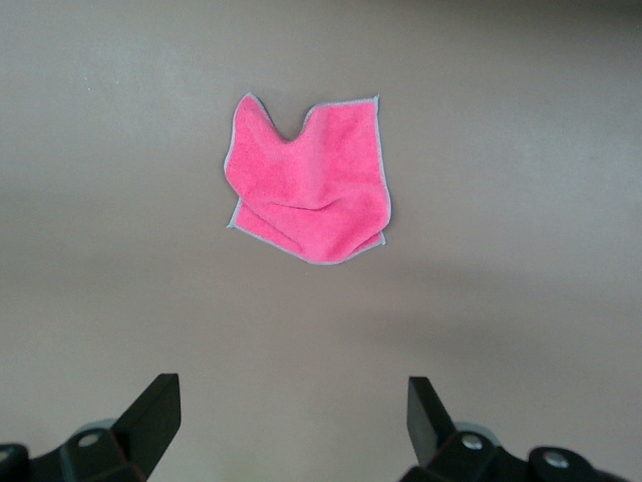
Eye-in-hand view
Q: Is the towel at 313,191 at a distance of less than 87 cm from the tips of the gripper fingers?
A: yes
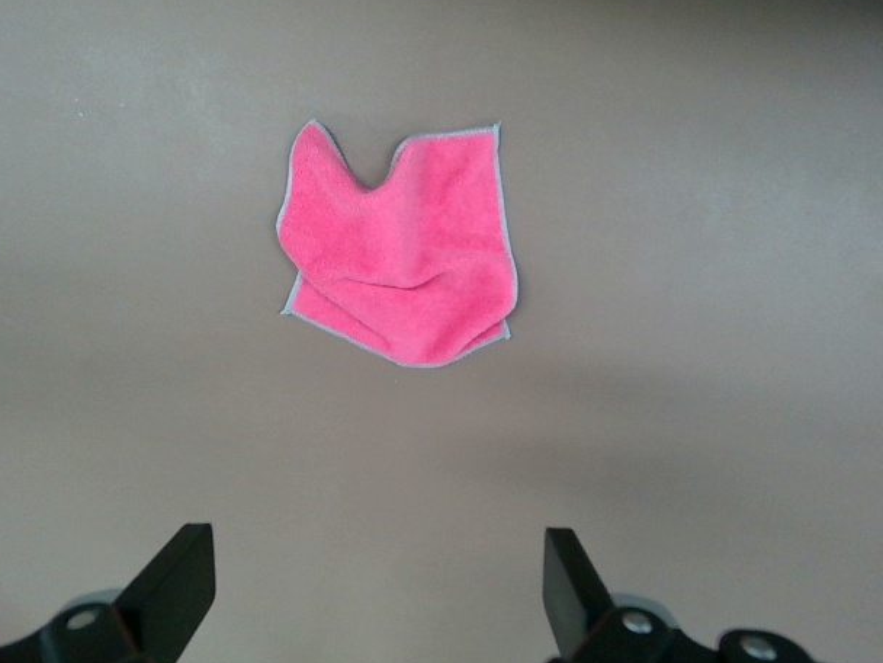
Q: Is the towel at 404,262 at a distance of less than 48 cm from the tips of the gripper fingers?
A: yes
